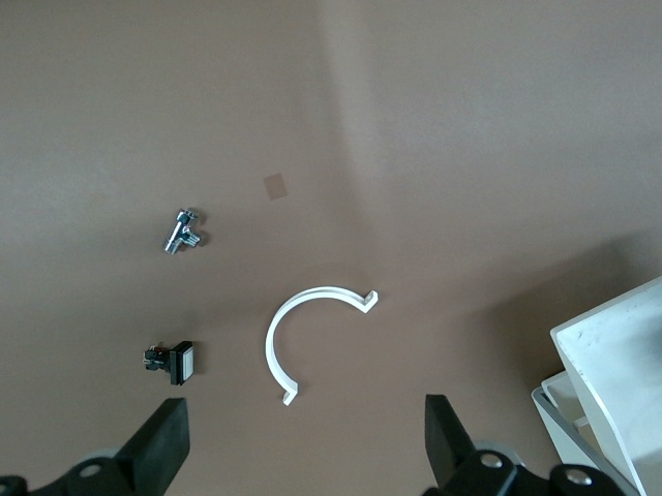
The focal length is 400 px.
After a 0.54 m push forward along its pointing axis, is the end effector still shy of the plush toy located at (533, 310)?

I don't see any plush toy in this image.

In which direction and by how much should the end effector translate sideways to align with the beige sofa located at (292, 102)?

No beige sofa in view, so I can't say.

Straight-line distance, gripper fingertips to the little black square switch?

0.427 m

